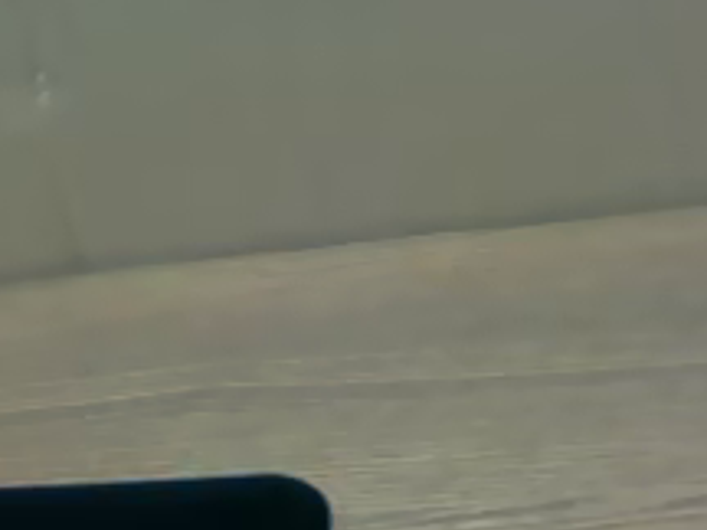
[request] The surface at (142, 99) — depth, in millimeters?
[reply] around 593 mm
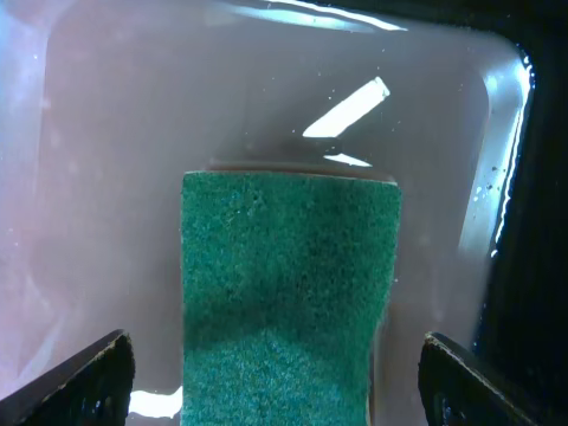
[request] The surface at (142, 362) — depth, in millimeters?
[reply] around 130 mm
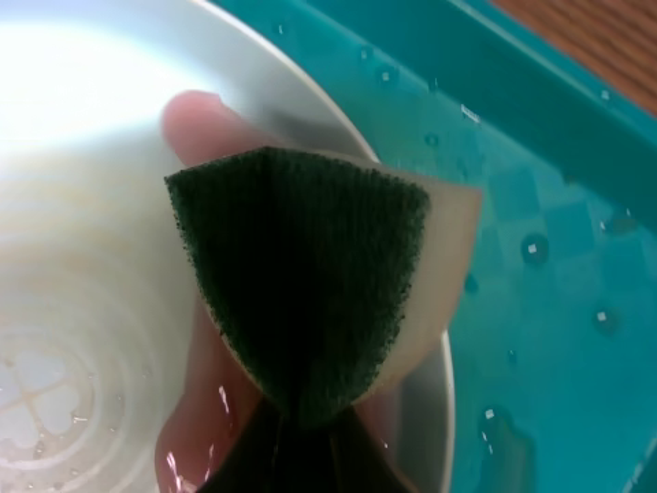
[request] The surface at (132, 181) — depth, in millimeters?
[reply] around 105 mm
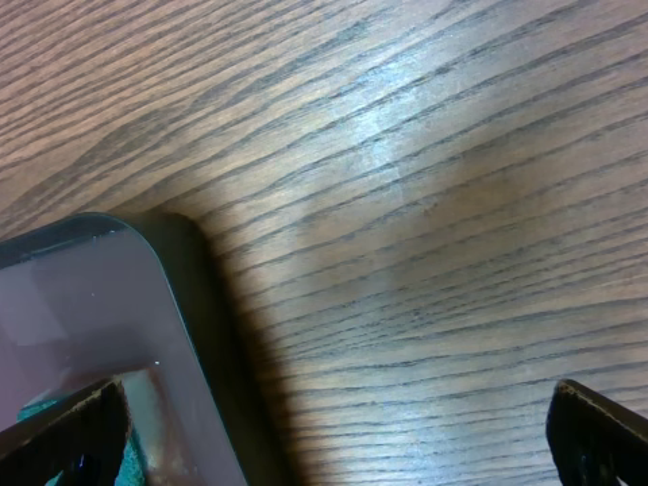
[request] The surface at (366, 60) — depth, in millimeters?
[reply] around 158 mm
